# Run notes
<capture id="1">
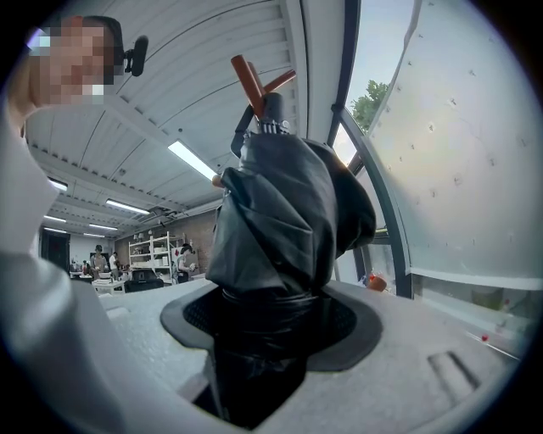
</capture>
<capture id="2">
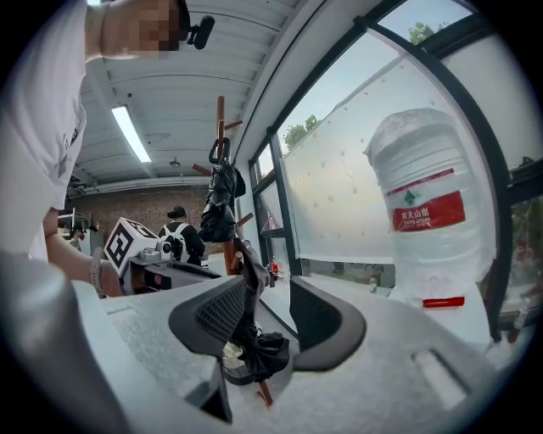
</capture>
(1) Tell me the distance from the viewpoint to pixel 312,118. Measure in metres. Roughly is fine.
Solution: From the lens, pixel 312,118 is about 1.1 m away.
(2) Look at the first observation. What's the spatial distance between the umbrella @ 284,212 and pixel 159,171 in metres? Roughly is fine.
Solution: The segment joining the umbrella @ 284,212 and pixel 159,171 has a length of 2.8 m.
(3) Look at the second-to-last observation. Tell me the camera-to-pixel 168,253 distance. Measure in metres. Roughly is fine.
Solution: The depth of pixel 168,253 is 2.5 m.
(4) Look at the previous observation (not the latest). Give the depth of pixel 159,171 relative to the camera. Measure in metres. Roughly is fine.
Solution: Seen from the camera, pixel 159,171 lies at a depth of 1.8 m.
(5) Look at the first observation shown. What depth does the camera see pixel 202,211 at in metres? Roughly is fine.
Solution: Pixel 202,211 is at a depth of 3.1 m.
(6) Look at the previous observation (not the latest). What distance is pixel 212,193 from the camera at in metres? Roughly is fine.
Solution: The estimated depth of pixel 212,193 from the camera is 3.0 m.
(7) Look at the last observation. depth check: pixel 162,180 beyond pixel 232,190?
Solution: yes
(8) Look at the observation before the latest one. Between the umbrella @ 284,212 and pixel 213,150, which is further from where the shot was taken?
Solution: Out of pixel 213,150 and the umbrella @ 284,212, the one further from the camera is pixel 213,150.
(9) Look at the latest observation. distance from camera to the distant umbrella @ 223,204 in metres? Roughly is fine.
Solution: The distant umbrella @ 223,204 lies at roughly 0.3 m from the camera.
